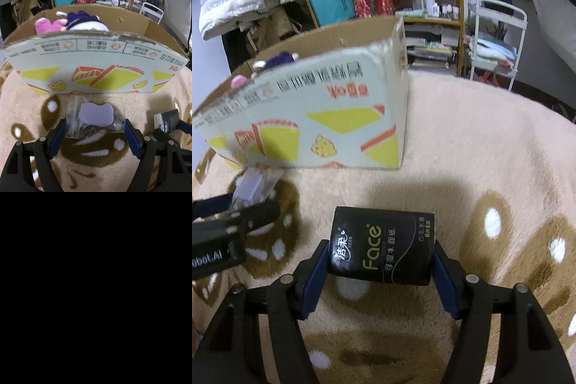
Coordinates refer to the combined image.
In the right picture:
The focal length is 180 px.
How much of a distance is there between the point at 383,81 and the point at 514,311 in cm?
12.9

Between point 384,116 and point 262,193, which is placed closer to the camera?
point 384,116

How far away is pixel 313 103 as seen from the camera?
10.2cm

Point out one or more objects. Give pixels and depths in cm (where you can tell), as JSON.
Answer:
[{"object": "box", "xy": [321, 118], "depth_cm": 11.4}, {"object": "black tissue pack", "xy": [383, 242], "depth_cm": 10.3}, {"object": "zip bag", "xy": [253, 186], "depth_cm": 13.9}, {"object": "white rack", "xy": [495, 44]}, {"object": "beige plush rug", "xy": [498, 153], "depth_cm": 16.1}]

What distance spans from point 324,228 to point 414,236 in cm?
8.3

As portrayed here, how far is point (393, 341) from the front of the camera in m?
0.10

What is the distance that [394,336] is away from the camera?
0.10 m

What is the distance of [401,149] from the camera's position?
0.501 feet

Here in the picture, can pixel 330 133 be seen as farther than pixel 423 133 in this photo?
No

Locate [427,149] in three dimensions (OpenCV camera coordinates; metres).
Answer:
(0.043, -0.042, 0.173)

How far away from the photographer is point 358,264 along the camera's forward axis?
0.329ft

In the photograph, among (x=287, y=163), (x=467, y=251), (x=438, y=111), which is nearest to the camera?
(x=467, y=251)

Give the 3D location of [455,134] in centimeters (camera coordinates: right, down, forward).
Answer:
(7.7, -6.2, 17.8)

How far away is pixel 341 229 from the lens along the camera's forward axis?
0.352 ft

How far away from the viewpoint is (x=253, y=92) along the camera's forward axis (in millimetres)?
88

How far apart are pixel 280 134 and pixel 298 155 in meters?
0.03

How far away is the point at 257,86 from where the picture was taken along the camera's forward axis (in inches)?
3.31

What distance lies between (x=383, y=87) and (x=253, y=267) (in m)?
0.20
